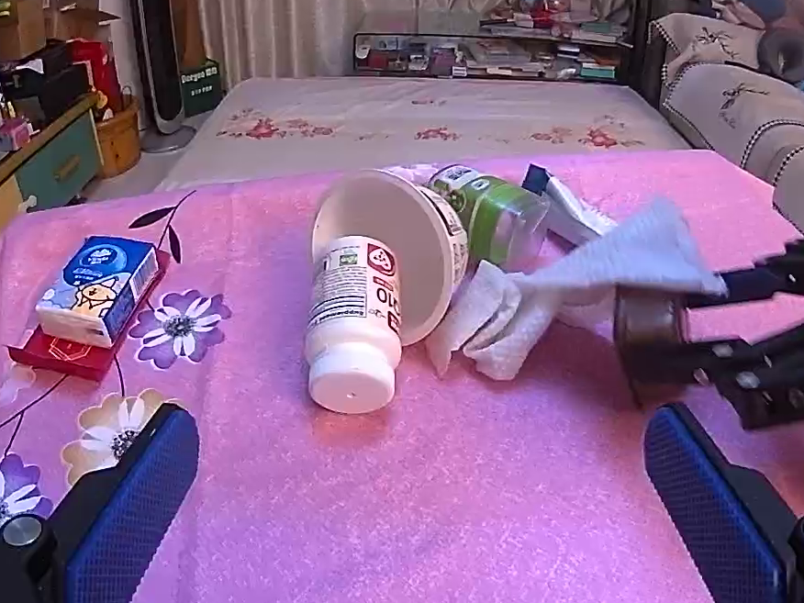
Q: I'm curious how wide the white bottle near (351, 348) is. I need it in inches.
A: 1.7 in
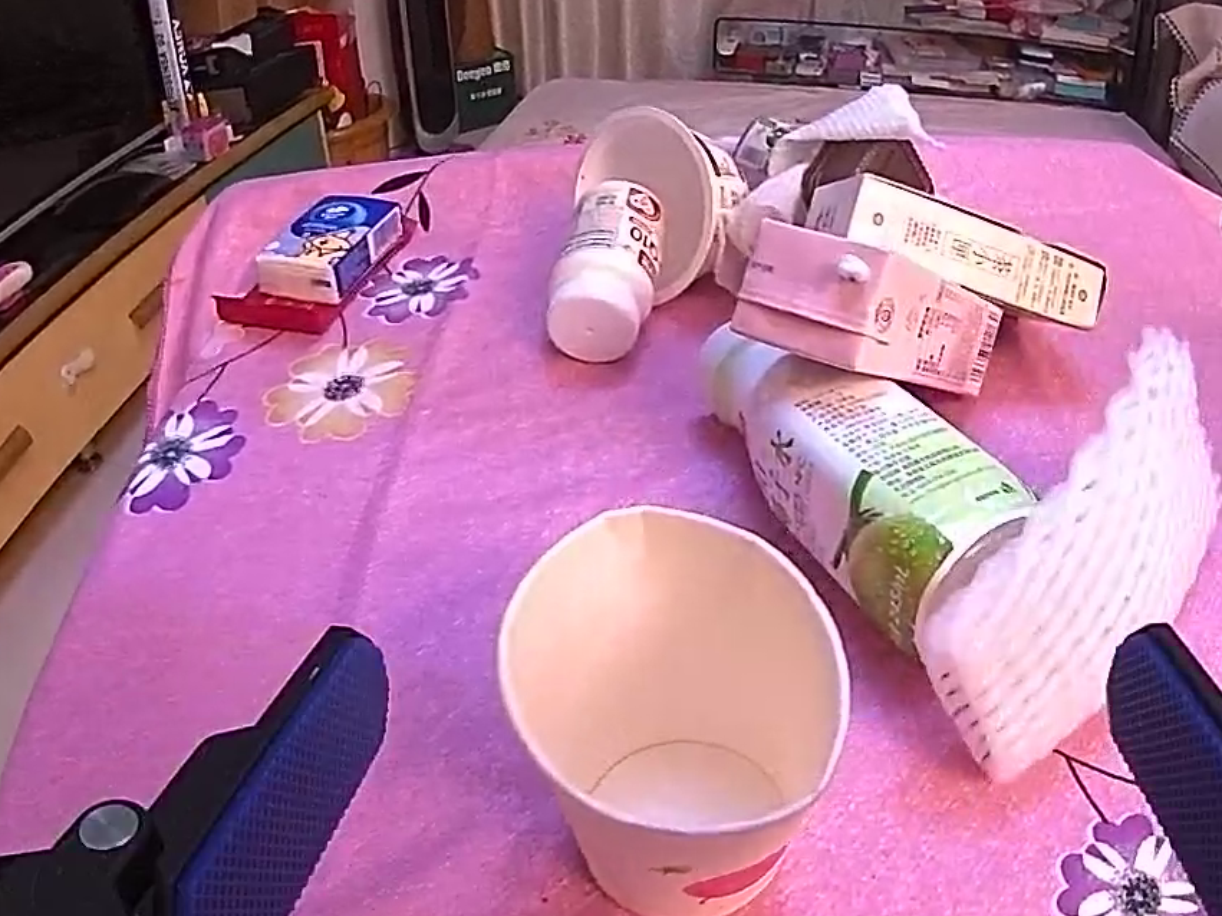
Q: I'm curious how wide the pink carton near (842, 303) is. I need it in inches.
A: 1.4 in
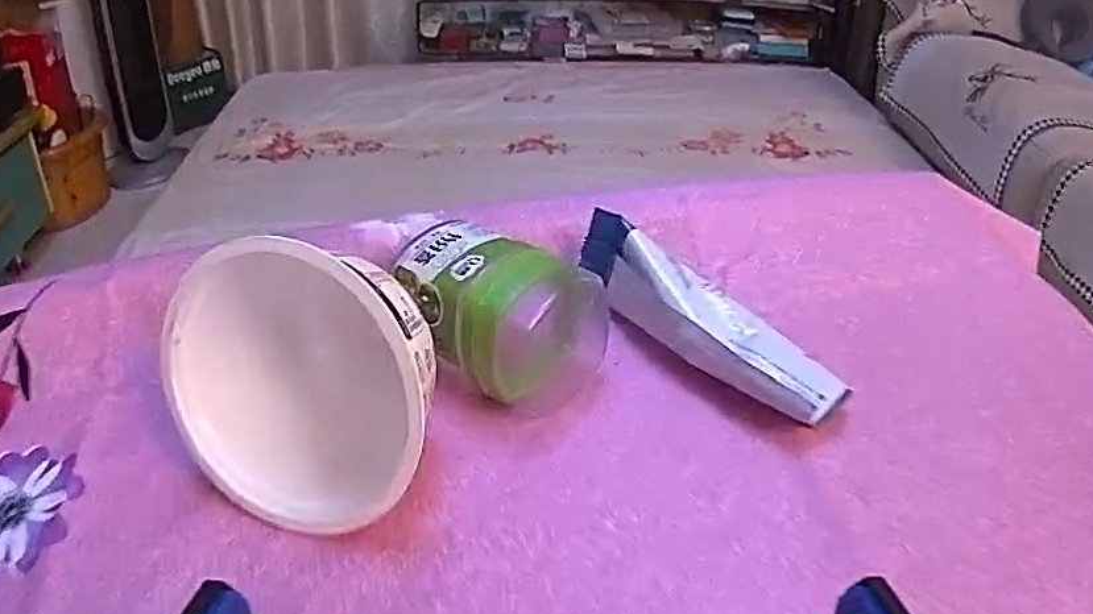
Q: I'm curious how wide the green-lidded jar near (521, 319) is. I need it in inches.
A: 2.0 in
